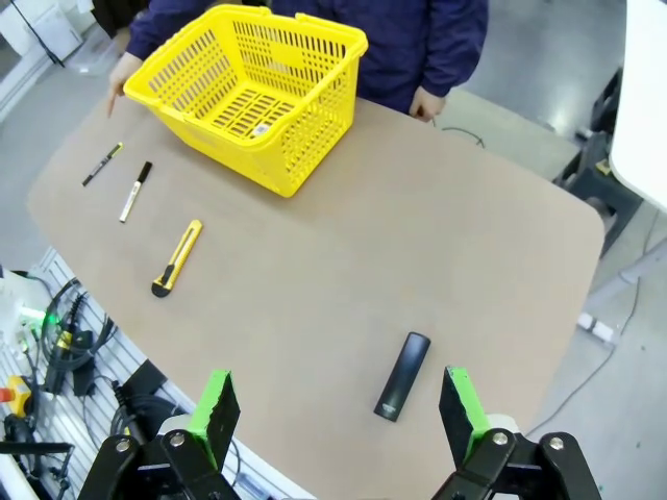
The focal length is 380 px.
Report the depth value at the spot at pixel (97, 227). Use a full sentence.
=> The spot at pixel (97, 227) appears at a camera distance of 662 mm.
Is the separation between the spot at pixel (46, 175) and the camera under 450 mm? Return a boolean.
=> False
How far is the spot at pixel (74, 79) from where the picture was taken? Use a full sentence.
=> The depth of the spot at pixel (74, 79) is 2466 mm.
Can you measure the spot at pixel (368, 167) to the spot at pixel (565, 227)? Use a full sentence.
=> Going straight from the spot at pixel (368, 167) to the spot at pixel (565, 227) covers 339 mm.
